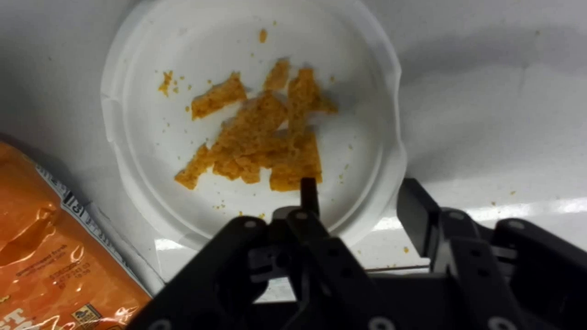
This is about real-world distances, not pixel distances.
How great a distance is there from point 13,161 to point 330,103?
14.9cm

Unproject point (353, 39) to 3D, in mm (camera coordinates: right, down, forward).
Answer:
(26, -56, 149)

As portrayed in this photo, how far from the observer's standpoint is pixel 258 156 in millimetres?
172

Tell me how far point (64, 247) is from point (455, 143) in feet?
0.664

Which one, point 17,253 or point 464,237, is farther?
point 17,253

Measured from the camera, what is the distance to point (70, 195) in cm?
18.7

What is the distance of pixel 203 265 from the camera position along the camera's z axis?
97mm

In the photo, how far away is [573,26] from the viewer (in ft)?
0.449

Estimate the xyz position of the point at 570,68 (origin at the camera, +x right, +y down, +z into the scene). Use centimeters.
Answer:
(11.6, -4.1, 14.2)

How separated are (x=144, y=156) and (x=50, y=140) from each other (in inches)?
2.47

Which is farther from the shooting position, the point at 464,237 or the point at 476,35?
the point at 476,35

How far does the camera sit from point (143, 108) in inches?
6.86

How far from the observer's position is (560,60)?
0.142 metres

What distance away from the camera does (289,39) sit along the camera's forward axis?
154 mm

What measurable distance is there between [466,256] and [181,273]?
0.263 feet

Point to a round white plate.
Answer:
(362, 87)

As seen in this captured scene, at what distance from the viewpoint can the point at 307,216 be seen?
0.125m

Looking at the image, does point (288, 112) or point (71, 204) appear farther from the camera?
point (71, 204)
